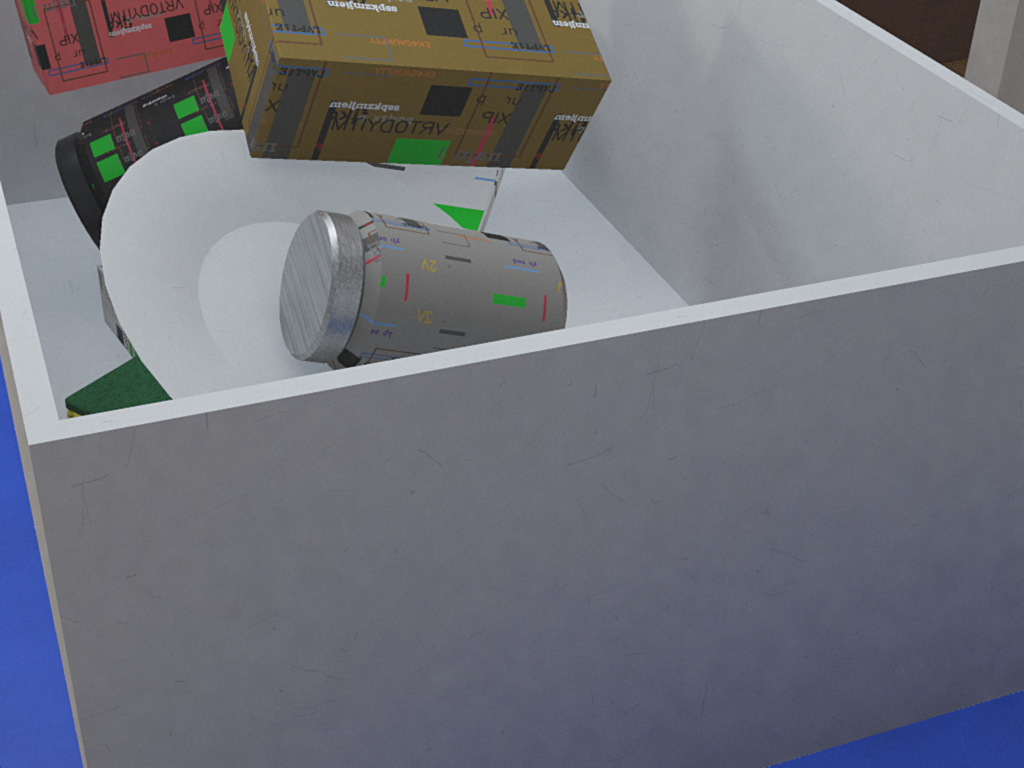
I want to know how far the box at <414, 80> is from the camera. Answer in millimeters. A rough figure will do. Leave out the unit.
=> 694
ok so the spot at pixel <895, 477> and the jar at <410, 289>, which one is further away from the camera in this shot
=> jar at <410, 289>
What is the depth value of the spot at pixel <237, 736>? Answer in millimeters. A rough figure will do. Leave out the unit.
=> 476
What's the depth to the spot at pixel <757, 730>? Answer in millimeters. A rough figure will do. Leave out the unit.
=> 579
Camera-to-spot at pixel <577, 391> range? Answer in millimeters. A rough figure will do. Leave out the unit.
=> 452
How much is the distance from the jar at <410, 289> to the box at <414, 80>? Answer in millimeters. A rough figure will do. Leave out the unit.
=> 126
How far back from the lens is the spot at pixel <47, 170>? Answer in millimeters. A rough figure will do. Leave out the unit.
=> 970
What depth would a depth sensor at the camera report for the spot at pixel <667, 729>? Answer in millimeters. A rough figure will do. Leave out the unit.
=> 558
